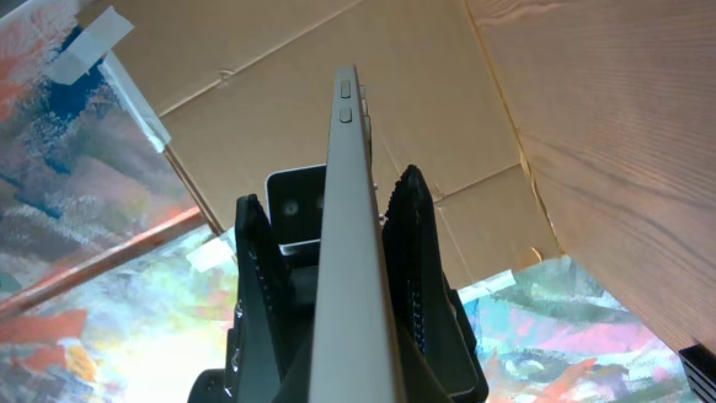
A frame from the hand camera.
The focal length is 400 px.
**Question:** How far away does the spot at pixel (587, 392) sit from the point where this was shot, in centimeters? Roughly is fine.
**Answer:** 94 centimeters.

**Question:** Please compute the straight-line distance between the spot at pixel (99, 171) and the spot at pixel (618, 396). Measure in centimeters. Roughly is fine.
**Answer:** 124 centimeters.

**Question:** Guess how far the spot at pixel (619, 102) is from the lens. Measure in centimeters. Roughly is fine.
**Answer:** 37 centimeters.

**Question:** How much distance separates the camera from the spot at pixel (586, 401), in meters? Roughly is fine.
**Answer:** 0.95 meters.

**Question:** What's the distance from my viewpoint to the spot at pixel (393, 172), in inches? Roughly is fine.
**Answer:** 29 inches.

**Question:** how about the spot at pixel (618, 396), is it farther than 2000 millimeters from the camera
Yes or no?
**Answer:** No.

